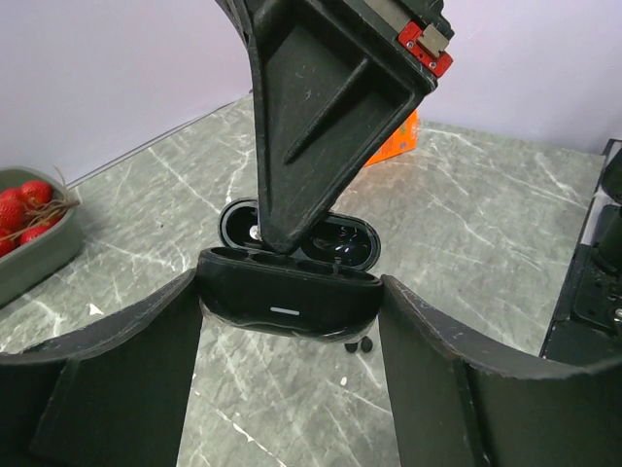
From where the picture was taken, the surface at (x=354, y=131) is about 5.7 in away.
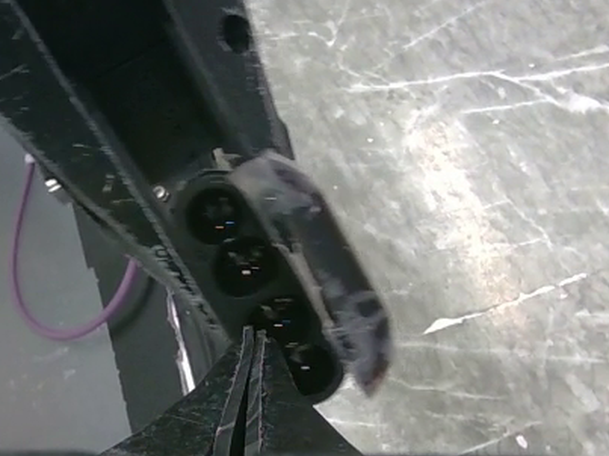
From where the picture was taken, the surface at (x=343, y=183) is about 17.7 in away.
